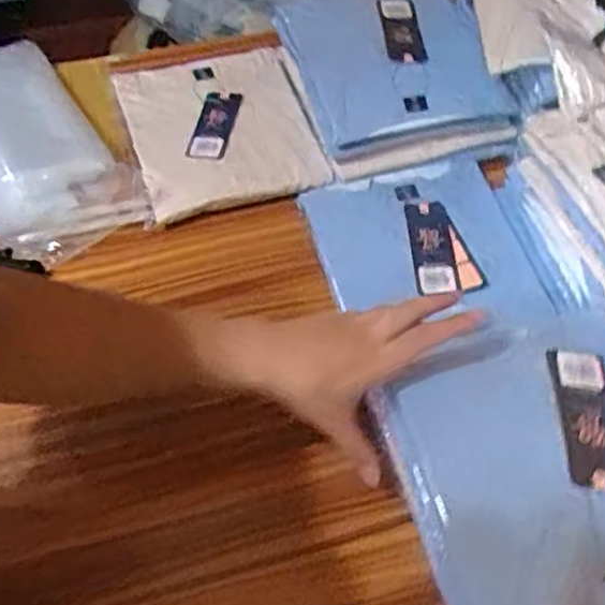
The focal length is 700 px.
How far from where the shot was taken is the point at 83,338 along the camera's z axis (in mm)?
511

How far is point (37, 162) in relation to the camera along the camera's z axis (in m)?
0.75

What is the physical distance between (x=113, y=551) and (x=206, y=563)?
0.255 feet

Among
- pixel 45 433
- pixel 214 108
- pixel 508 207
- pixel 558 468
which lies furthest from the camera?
pixel 214 108

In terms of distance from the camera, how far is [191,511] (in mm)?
592

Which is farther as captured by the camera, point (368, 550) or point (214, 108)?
point (214, 108)

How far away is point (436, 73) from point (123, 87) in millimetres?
376

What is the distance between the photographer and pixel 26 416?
63.3 cm

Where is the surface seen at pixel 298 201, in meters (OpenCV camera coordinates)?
(-0.004, -0.111, 0.766)

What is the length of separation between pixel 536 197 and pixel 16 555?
57.7cm

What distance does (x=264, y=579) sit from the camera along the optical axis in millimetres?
563

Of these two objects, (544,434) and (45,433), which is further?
(45,433)

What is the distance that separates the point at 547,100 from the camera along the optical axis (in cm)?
70.8

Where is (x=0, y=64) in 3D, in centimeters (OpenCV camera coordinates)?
(-36.9, -29.0, 85.3)

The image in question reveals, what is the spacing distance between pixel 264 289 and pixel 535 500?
341 millimetres

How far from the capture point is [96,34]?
6.464 feet

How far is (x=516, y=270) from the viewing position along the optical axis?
27.06 inches

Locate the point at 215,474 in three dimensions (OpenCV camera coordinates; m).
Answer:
(-0.076, 0.150, 0.607)

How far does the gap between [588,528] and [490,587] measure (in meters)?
0.08

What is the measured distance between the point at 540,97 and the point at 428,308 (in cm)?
29.6

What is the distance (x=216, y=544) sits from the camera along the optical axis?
57.8 cm

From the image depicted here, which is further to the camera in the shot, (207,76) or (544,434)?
(207,76)

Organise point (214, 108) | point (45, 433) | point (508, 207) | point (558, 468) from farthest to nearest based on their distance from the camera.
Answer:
point (214, 108) > point (508, 207) > point (45, 433) > point (558, 468)
